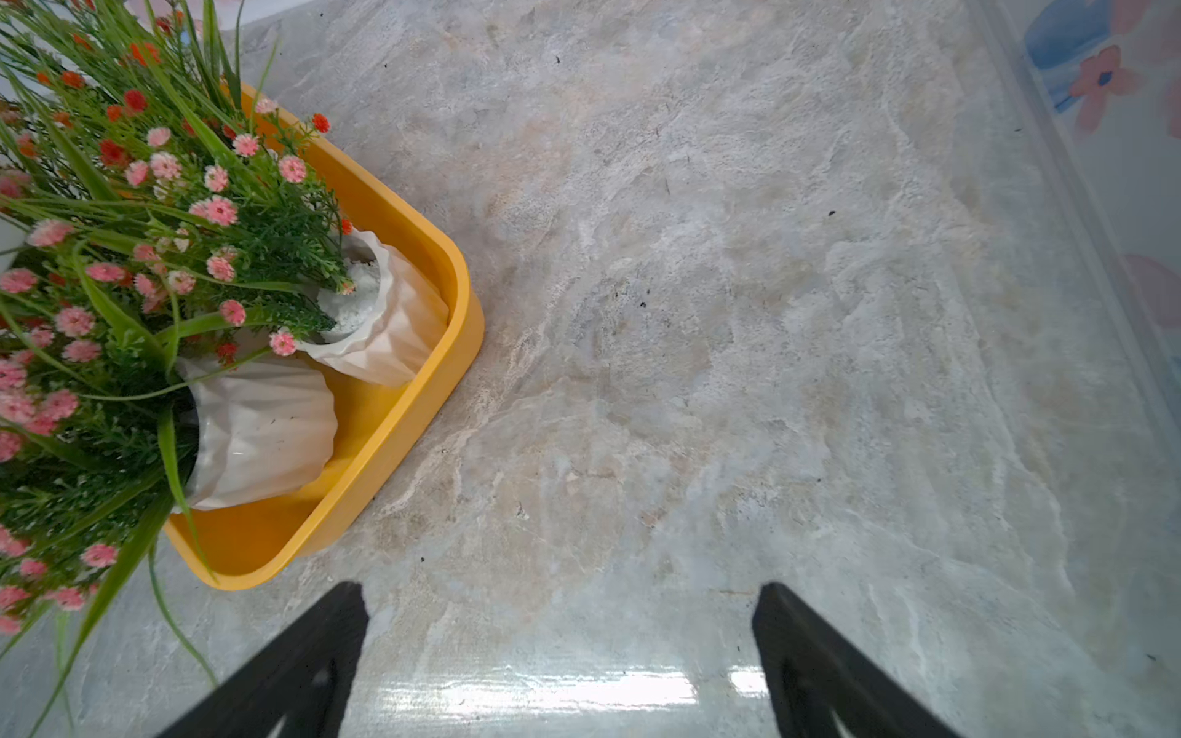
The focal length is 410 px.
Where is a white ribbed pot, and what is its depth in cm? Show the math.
Position in the image: (383, 352)
Edge pixels: (354, 376), (405, 258)
Span in the image = √((405 − 354)² + (376 − 258)²) = 129 px
Actual span ≈ 8.8 cm
Distance = focal length × actual span ÷ span in the image = 410 × 8.8 ÷ 129 = 28.0 cm
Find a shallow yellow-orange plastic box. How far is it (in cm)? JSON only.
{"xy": [252, 536], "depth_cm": 31.3}
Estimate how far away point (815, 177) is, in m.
0.342
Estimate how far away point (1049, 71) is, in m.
0.314
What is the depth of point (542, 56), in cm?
42.3
